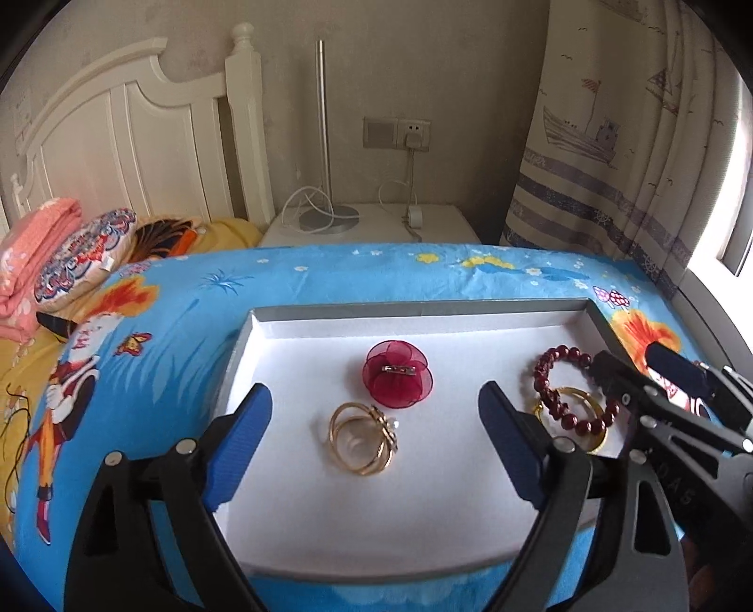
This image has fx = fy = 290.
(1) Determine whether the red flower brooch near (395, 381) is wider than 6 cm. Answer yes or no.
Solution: no
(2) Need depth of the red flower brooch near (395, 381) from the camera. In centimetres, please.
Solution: 17.0 cm
